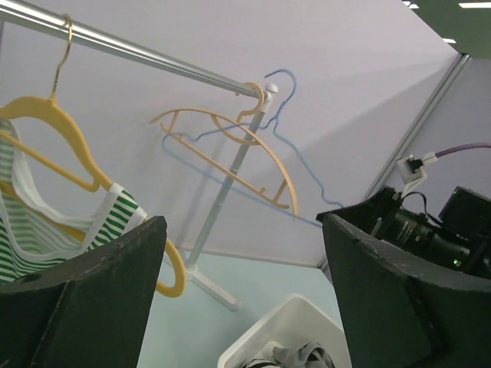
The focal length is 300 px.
If you stood in front of the camera, facing it, which way, right or left, would you turn your head to look straight at the hook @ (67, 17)?
A) right
B) left
Answer: A) right
Gripper yanks the hook sideways, camera view: which way does it go, right or left?
A) left
B) right
Answer: B) right
